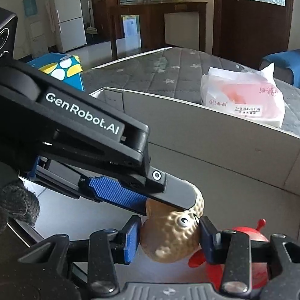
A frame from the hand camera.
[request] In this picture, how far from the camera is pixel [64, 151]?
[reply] 102 millimeters
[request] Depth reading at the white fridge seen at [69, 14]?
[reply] 3237 millimeters
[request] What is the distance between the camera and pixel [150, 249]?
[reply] 120 millimeters
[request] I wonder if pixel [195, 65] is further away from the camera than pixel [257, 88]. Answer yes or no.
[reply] Yes
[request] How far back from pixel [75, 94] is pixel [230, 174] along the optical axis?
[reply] 153 millimeters
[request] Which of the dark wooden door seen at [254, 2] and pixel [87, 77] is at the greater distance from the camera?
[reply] The dark wooden door seen at [254, 2]
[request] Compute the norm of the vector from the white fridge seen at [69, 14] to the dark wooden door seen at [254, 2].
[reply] 2976 millimeters
